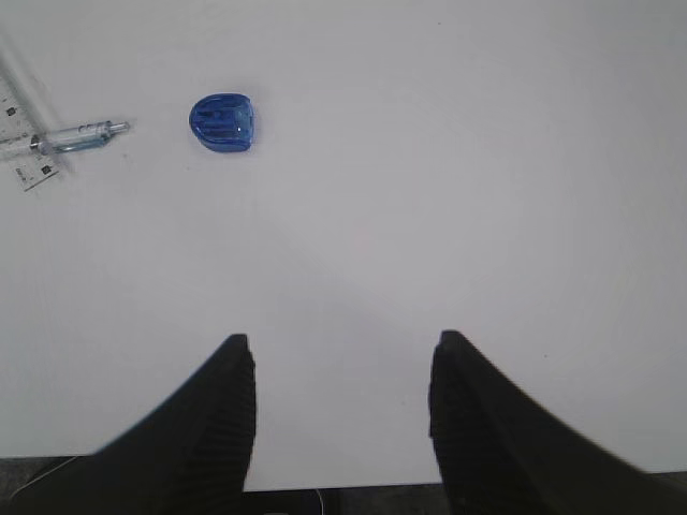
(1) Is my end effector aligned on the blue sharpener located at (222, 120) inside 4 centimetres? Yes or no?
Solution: no
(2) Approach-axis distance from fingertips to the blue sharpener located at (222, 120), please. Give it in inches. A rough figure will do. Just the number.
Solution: 10
